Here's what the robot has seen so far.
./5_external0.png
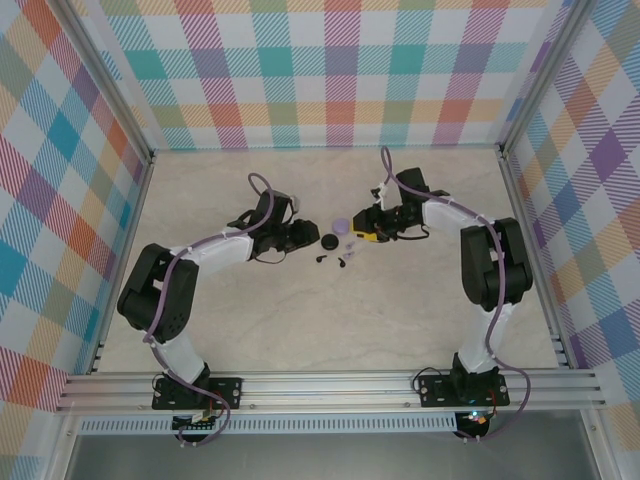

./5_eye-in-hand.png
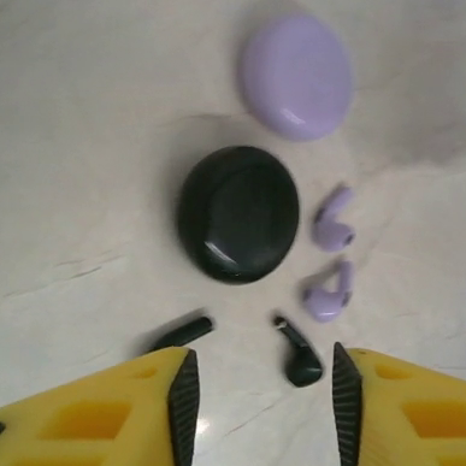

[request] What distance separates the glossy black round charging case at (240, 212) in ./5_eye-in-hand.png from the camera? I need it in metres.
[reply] 0.160
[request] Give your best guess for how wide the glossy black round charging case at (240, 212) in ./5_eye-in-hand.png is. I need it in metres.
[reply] 0.047
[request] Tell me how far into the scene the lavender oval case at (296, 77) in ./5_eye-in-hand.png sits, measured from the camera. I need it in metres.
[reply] 0.175
